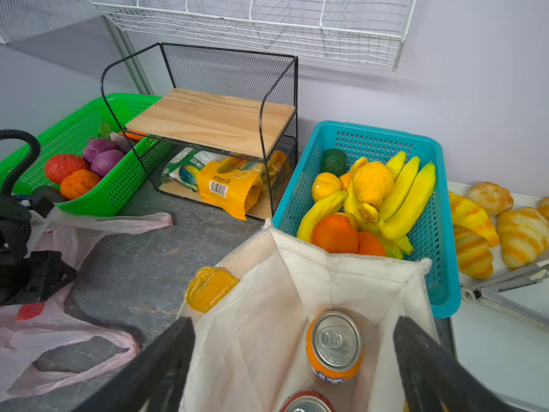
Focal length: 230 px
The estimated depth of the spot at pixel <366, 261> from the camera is 18.8 centimeters.
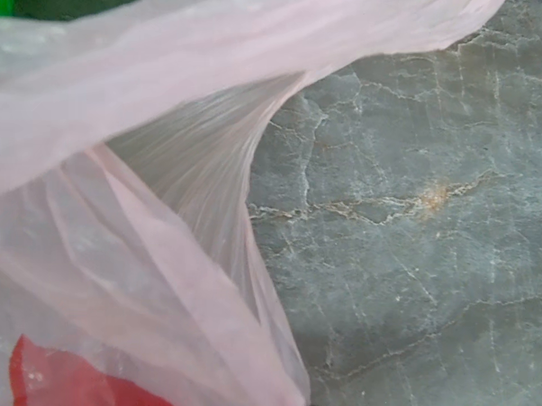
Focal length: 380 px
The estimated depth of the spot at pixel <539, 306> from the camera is 17.7 centimeters.
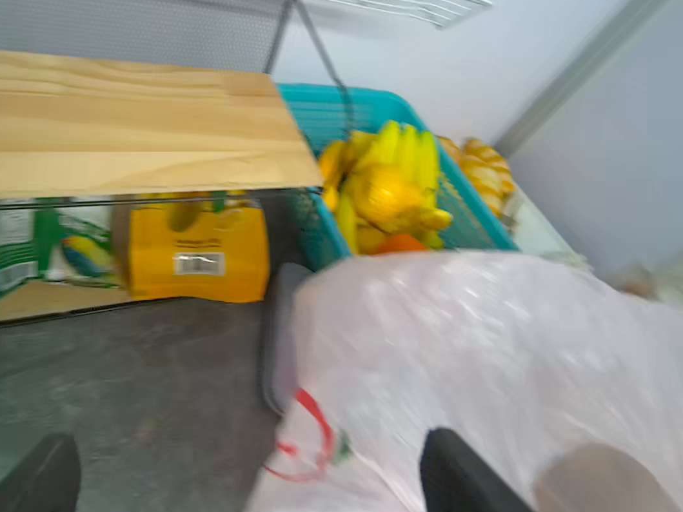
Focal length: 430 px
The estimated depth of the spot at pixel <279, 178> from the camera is 37.5 centimeters.
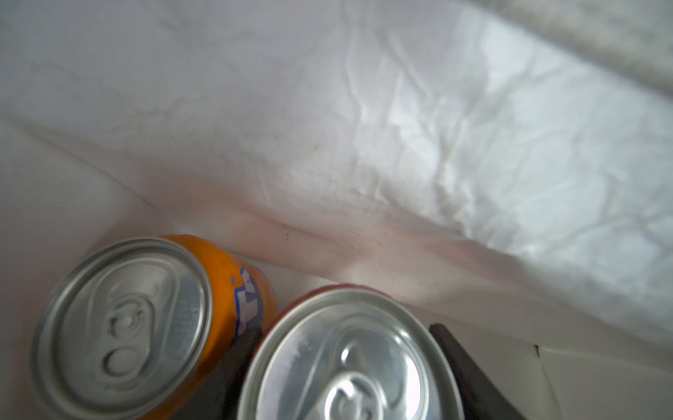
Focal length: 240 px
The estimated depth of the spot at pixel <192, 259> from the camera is 9.0 centimeters.
